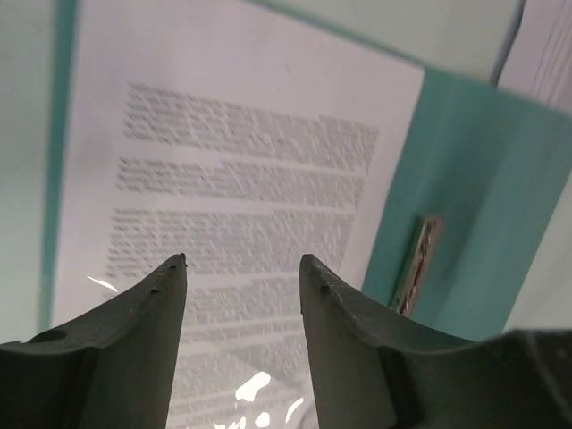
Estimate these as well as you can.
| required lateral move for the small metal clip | right |
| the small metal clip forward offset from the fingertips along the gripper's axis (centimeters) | 11.0 |
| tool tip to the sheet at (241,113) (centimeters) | 9.1 |
